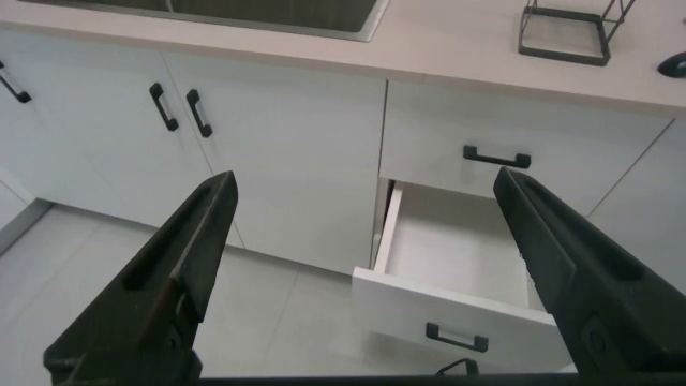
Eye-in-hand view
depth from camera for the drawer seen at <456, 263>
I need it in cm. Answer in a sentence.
From where the picture was taken, the drawer seen at <456, 263> is about 78.0 centimeters away.
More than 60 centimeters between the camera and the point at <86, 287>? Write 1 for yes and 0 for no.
1
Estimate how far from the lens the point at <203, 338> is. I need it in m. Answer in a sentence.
The camera is separated from the point at <203, 338> by 1.029 meters.
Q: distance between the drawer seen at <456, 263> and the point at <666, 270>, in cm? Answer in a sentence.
The estimated distance from the point at <666, 270> to the drawer seen at <456, 263> is 42.0 centimeters.
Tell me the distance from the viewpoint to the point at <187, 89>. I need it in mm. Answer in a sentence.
The point at <187, 89> is at a depth of 641 millimeters.
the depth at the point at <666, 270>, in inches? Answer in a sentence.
Looking through the camera, the point at <666, 270> is about 28.2 inches away.
